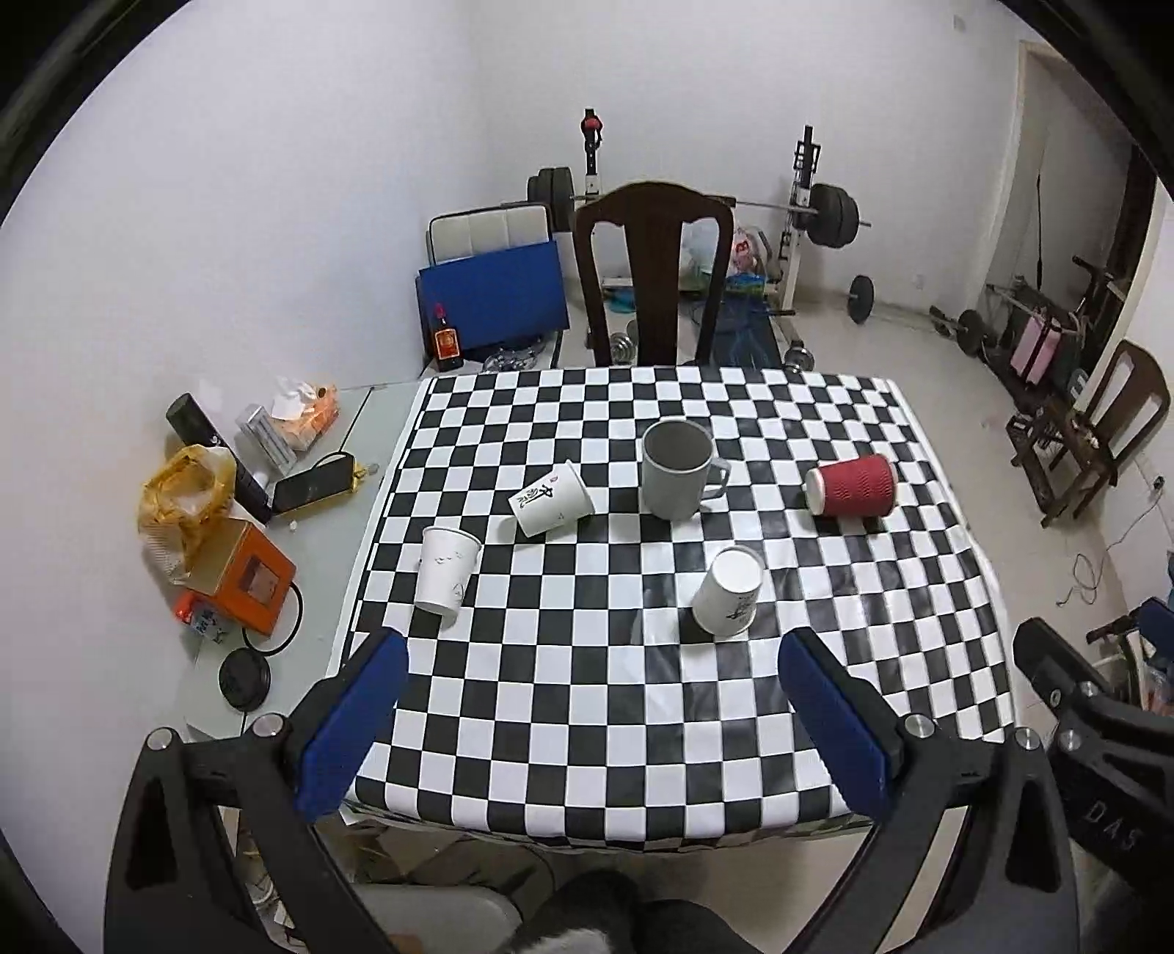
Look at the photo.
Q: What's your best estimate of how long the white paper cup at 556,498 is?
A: Roughly 8.8 centimeters at its longest.
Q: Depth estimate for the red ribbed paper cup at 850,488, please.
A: Depth: 49.4 centimeters.
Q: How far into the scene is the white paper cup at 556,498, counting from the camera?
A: 51.9 centimeters or so.
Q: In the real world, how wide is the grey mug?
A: Somewhere near 10.0 centimeters.
